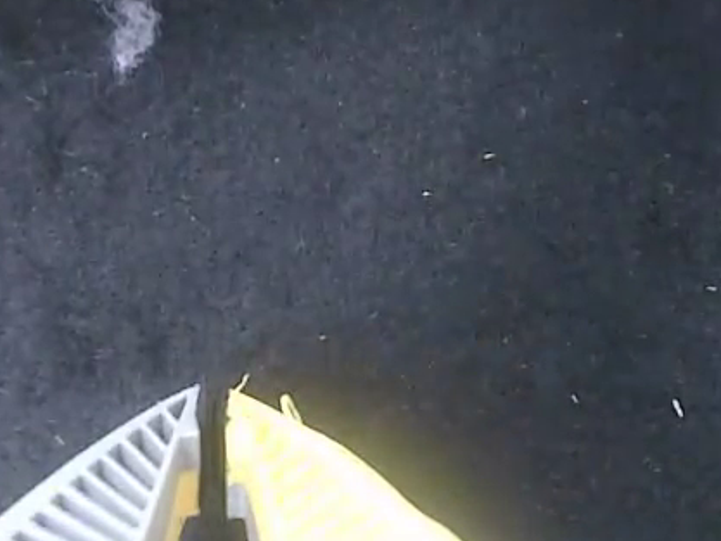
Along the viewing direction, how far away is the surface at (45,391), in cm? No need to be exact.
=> Roughly 15 cm from the viewpoint.
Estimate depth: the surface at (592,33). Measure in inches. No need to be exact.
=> 7 in from the camera.
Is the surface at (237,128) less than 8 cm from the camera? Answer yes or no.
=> no
